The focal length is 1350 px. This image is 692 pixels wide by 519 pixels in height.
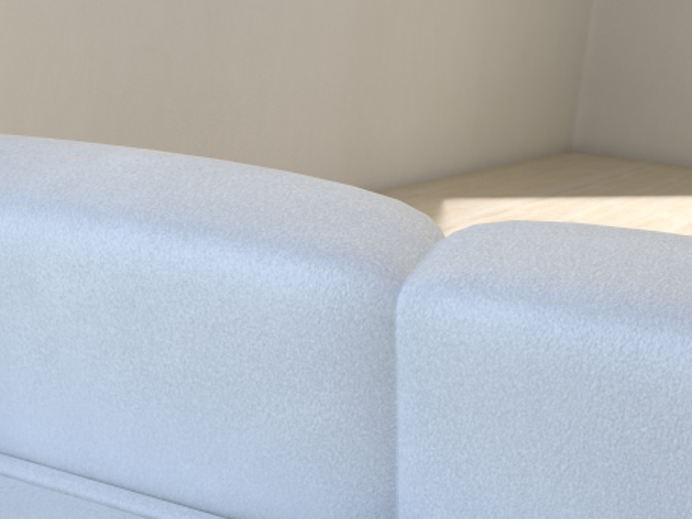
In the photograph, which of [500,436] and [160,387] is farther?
[160,387]

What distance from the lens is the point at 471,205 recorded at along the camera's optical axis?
24.3ft

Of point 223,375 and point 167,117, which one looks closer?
point 223,375

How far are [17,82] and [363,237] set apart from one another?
368 cm

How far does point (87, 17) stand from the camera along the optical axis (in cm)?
477

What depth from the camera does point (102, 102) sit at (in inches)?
195

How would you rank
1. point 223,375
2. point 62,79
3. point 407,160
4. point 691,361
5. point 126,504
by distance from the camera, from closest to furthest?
point 691,361, point 223,375, point 126,504, point 62,79, point 407,160

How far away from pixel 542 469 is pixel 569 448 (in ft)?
0.10

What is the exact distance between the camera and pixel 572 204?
312 inches

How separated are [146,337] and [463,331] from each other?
0.88 ft

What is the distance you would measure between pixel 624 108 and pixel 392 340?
10527 millimetres

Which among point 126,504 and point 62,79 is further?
point 62,79

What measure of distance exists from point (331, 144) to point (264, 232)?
19.4ft

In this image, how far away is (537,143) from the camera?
1041 cm

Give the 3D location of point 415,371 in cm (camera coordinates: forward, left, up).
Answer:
(98, -5, -8)

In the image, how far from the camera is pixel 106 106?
196 inches

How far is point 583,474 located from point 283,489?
254mm

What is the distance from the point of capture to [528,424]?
94 cm

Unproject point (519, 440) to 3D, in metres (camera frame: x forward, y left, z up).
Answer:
(0.95, -0.12, -0.13)

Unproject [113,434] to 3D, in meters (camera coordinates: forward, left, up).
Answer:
(1.12, 0.20, -0.15)

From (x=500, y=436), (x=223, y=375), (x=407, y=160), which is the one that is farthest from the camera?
(x=407, y=160)

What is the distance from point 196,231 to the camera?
102 centimetres

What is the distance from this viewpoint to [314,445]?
1037 millimetres
